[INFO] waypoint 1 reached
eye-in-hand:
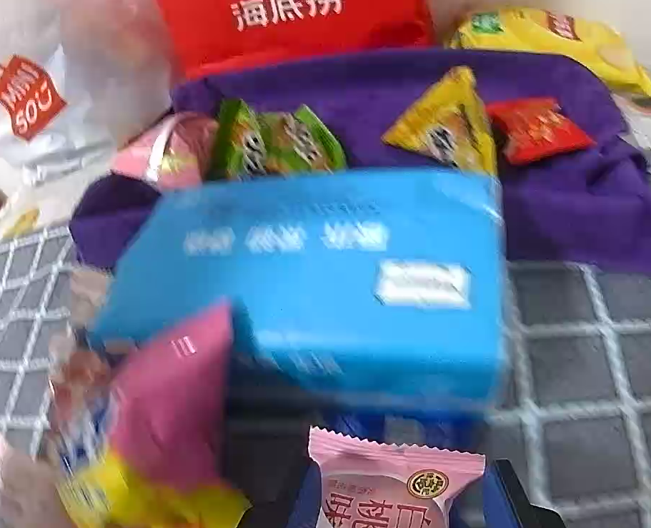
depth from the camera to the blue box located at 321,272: 14.2 cm
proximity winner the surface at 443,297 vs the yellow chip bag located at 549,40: The surface at 443,297
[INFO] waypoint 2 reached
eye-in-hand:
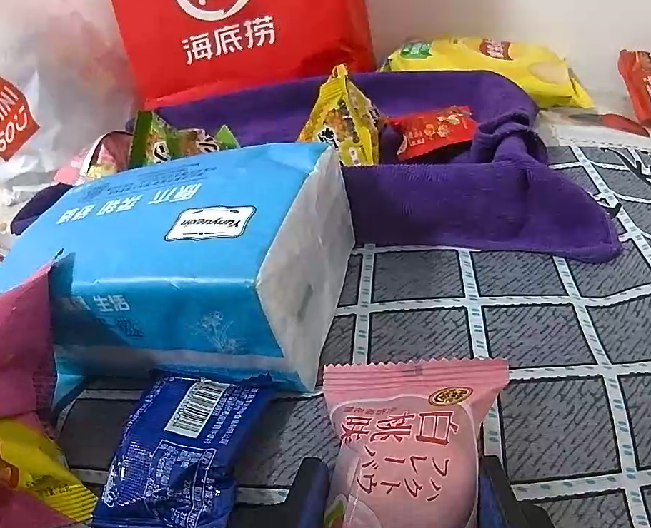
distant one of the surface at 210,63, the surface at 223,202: The surface at 210,63
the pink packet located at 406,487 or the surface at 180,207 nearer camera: The pink packet located at 406,487
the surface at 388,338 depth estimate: 15.7 cm
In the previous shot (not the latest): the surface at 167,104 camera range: 41.8 cm
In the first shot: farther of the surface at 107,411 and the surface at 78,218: The surface at 78,218
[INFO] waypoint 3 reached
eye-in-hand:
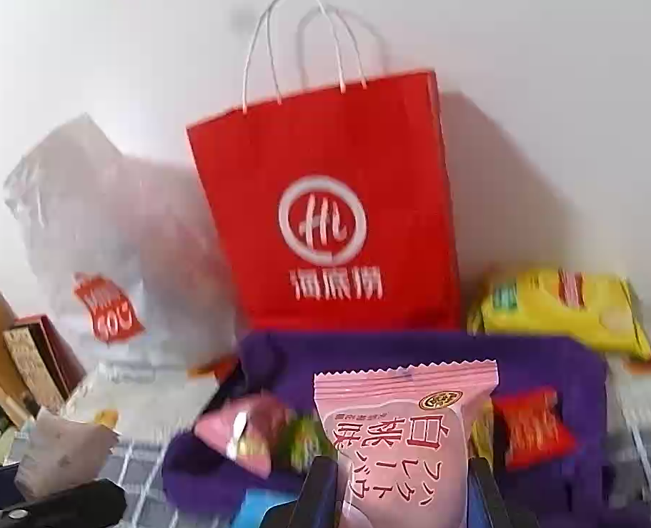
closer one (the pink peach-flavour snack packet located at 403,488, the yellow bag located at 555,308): The pink peach-flavour snack packet
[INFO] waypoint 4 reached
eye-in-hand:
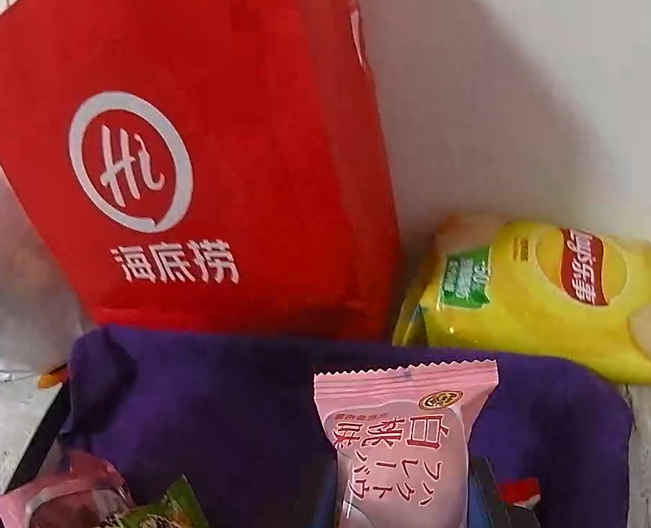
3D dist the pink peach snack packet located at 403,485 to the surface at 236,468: 15.7 cm
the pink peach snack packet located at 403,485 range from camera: 9.7 cm
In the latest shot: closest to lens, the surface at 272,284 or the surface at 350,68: The surface at 350,68
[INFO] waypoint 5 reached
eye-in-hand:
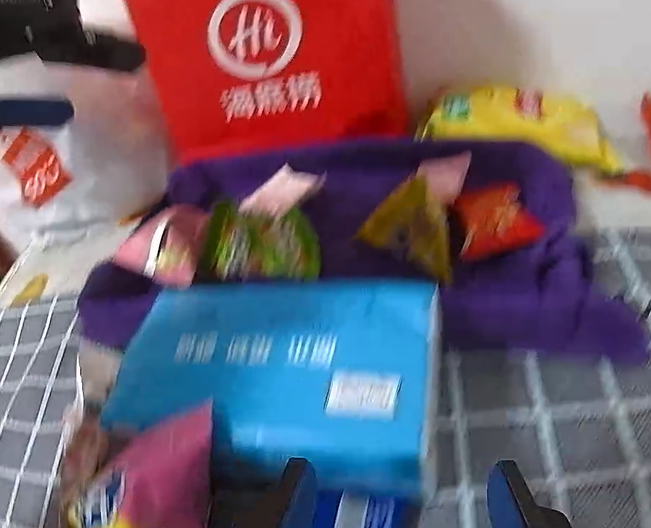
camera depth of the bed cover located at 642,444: 15.9 cm
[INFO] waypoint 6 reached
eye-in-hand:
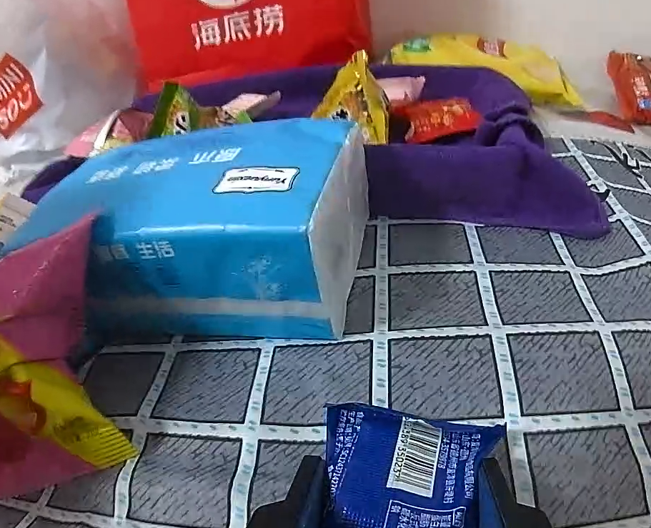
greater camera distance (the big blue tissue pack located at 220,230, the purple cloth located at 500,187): The purple cloth
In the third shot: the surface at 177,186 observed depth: 53.6 cm
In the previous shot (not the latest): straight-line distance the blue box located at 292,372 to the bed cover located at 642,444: 17.0 cm
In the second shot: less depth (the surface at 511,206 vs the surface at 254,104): The surface at 511,206
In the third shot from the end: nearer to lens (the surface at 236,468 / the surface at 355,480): The surface at 355,480
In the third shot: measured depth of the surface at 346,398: 12.3 cm
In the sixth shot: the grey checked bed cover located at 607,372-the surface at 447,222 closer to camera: The grey checked bed cover located at 607,372
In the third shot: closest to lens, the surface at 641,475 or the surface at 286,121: The surface at 641,475
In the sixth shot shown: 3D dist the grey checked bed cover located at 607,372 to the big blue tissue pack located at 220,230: 13.8 cm
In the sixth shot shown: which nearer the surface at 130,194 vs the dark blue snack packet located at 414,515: The dark blue snack packet located at 414,515
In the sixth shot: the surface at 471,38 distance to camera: 39.5 cm
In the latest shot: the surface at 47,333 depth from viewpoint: 13.1 cm
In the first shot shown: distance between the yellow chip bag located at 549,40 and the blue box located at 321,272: 32.3 cm
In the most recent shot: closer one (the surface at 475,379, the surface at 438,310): The surface at 475,379
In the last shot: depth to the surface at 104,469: 13.0 cm
